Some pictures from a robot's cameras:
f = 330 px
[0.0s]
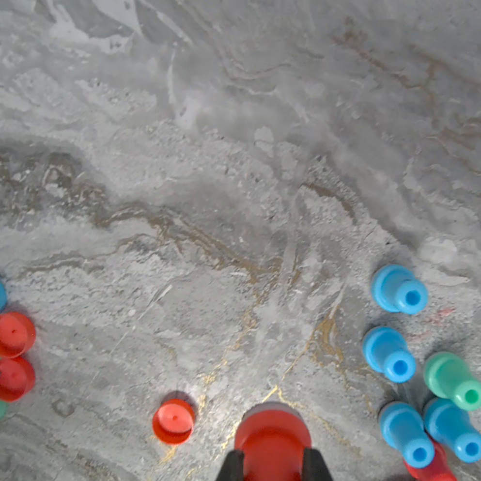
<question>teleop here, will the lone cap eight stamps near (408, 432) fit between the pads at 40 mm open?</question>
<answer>yes</answer>
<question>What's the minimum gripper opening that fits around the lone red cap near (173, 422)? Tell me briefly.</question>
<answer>Looks like 27 mm.</answer>
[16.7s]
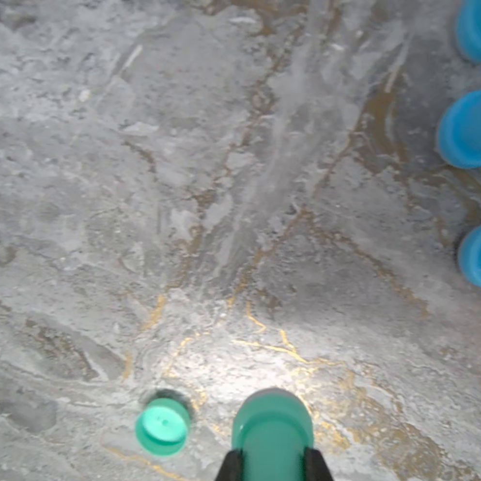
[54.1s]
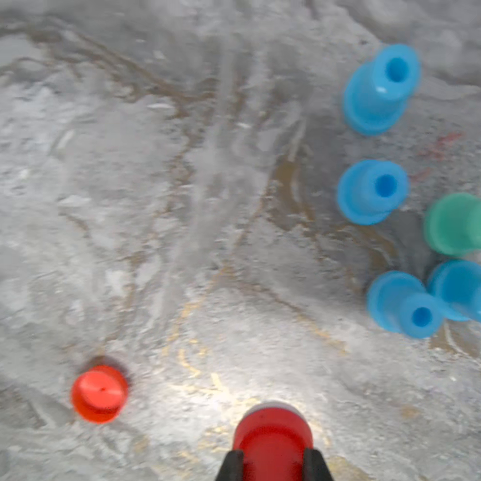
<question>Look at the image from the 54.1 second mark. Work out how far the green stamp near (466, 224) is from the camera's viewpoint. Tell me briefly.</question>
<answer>Its depth is about 124 mm.</answer>
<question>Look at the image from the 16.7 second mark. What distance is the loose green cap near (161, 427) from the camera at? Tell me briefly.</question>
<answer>About 164 mm.</answer>
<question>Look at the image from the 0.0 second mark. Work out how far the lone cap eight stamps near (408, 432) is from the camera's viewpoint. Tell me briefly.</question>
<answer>The depth is 189 mm.</answer>
